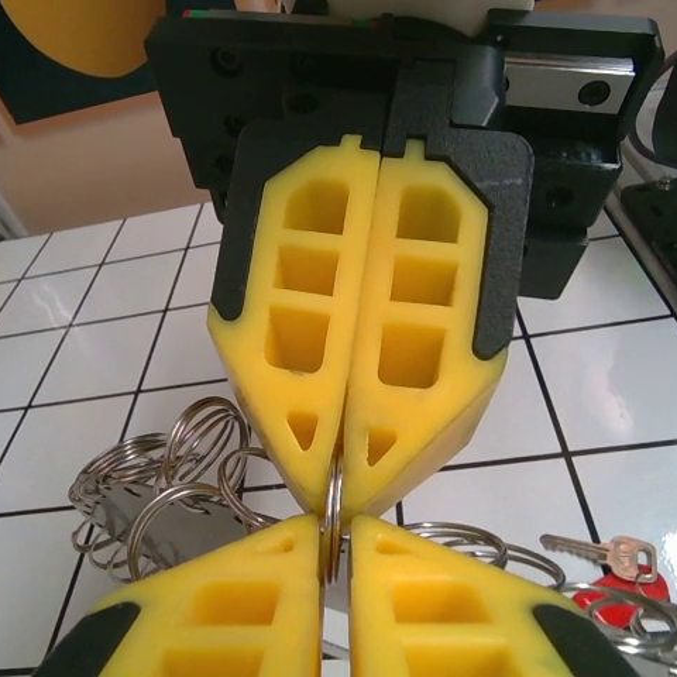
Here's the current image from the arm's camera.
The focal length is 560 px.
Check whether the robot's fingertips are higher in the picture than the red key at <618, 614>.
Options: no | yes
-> yes
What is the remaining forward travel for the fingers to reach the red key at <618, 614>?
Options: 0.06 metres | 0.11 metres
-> 0.11 metres
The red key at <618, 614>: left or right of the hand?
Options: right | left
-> right
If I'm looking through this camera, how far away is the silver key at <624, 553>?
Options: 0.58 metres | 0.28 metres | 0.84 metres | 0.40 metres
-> 0.28 metres
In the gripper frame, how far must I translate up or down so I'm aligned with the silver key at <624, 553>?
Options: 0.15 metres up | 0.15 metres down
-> 0.15 metres down
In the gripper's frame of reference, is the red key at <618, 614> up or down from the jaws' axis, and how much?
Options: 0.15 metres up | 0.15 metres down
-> 0.15 metres down
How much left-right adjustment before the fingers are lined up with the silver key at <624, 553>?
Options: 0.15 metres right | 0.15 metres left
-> 0.15 metres right
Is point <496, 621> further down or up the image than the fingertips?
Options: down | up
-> down
